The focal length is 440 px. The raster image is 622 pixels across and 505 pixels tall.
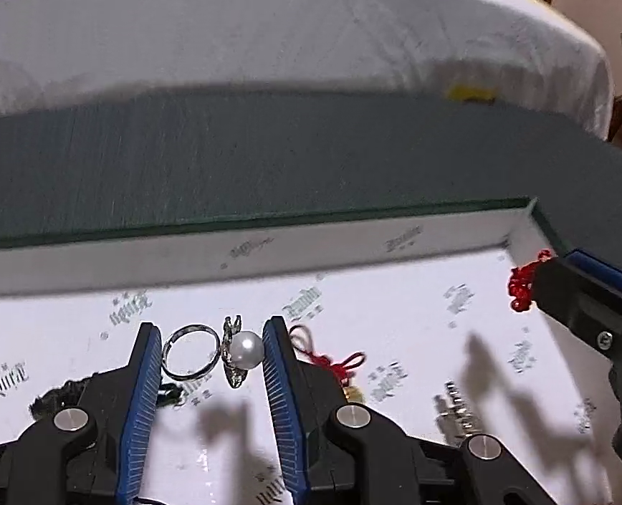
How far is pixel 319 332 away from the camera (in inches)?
7.07

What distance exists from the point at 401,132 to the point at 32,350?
0.958 ft

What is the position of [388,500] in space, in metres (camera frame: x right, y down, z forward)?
(0.015, 0.040, 0.063)

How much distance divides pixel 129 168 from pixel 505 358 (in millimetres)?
237

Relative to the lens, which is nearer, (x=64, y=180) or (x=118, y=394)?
(x=118, y=394)

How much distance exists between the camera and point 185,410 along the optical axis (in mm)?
147

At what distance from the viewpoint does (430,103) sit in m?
0.377

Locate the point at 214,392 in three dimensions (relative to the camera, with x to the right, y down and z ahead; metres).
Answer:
(-0.034, 0.052, 0.154)

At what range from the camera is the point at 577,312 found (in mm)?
119

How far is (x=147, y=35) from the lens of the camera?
29.4 cm

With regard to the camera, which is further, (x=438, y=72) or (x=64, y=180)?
(x=438, y=72)

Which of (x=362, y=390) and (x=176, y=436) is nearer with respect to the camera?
(x=176, y=436)

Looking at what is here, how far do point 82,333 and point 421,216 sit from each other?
0.153m

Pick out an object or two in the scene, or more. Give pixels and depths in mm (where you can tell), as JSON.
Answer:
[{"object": "white tray", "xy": [350, 248], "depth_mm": 195}, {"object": "pearl ring", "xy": [241, 350]}]

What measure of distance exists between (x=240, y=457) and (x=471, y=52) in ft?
1.343

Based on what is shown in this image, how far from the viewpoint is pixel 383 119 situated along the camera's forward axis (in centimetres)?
33.8

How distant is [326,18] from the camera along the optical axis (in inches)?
13.00

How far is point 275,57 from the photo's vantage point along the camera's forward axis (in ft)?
1.101
